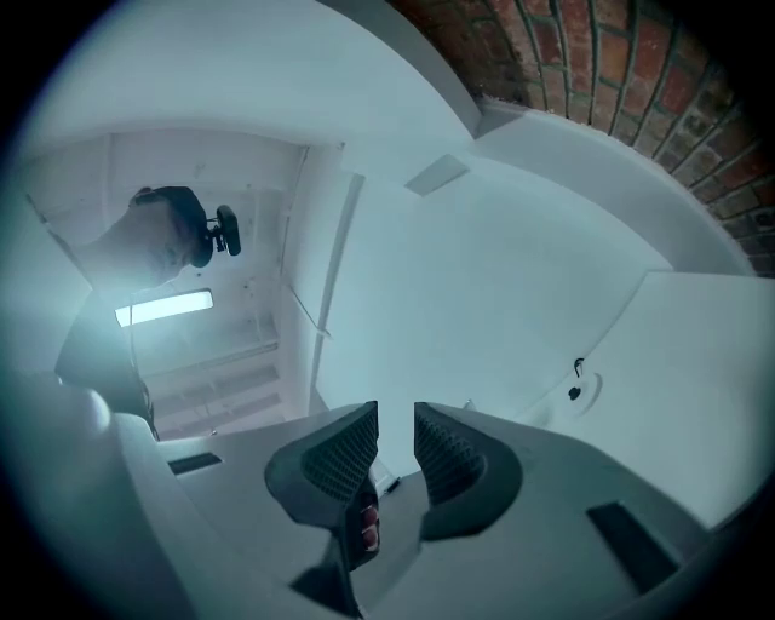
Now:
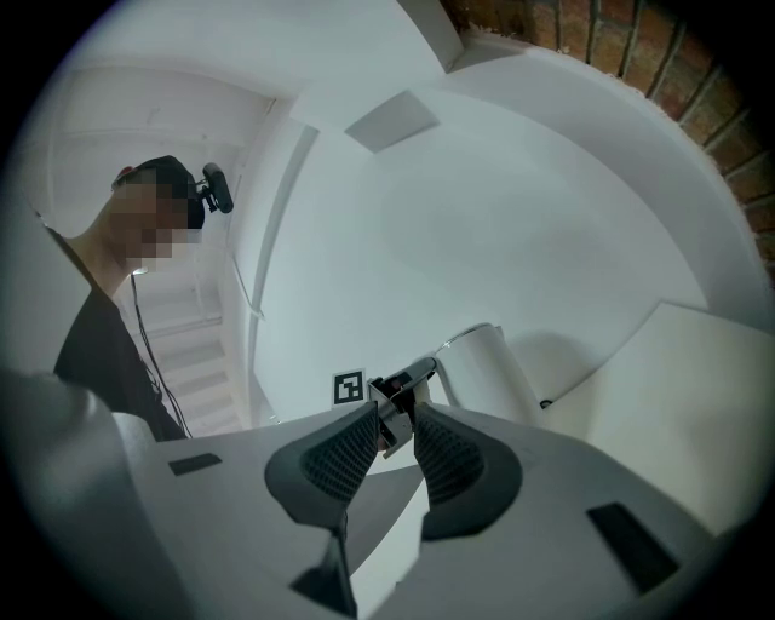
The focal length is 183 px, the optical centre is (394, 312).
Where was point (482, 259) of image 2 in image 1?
[516, 267]
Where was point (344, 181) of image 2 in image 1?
[400, 219]
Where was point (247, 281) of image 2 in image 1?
[310, 305]
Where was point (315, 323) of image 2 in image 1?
[386, 333]
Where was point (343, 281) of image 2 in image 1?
[410, 296]
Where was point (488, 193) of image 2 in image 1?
[513, 221]
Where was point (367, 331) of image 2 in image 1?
[435, 331]
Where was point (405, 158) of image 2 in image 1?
[448, 199]
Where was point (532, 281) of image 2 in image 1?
[551, 277]
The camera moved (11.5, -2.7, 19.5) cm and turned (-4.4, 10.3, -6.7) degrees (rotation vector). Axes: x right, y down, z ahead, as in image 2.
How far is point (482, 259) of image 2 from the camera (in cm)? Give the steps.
Match in image 1: (516, 267)
Lens distortion: too large to triangulate
Estimated depth ≈ 37.0 cm
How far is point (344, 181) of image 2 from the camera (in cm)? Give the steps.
Match in image 1: (400, 219)
Lens distortion: too large to triangulate
Estimated depth ≈ 54.3 cm
